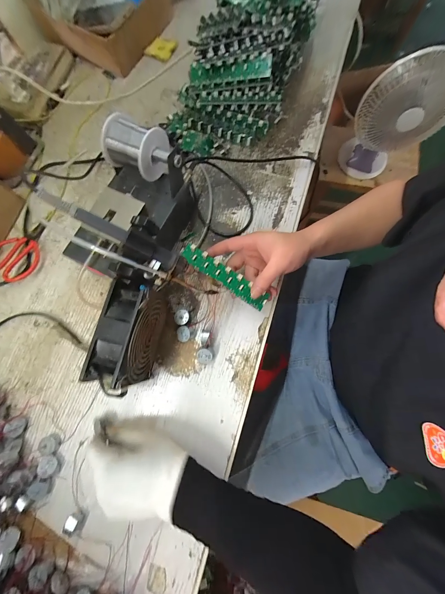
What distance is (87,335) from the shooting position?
1.279ft

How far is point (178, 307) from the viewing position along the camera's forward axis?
397 mm

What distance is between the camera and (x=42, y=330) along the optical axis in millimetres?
394

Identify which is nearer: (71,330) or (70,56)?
(71,330)

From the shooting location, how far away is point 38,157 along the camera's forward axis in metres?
0.47

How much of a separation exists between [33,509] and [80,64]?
785mm

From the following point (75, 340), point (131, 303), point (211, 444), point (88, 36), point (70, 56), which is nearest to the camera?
point (131, 303)

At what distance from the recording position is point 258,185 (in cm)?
43.8

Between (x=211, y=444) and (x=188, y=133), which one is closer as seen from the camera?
(x=211, y=444)

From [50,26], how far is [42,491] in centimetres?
80.1

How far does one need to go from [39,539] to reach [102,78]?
30.27 inches

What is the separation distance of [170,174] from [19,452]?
43.8 centimetres

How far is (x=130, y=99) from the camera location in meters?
0.47

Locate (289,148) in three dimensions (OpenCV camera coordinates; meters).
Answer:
(0.123, -0.270, 0.450)

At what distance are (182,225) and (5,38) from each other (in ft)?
1.79

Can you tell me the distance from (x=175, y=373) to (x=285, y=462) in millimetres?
248

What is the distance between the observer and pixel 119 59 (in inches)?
19.14

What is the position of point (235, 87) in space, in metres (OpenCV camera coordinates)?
(0.022, -0.346, 0.406)

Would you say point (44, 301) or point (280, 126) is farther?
point (280, 126)

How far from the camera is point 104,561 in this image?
1.016 feet

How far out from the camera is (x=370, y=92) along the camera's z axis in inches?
21.81

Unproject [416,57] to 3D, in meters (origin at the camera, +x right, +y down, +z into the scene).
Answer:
(0.389, -0.479, 0.494)

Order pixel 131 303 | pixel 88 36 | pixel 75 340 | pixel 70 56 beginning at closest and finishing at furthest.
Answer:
pixel 131 303 < pixel 75 340 < pixel 88 36 < pixel 70 56
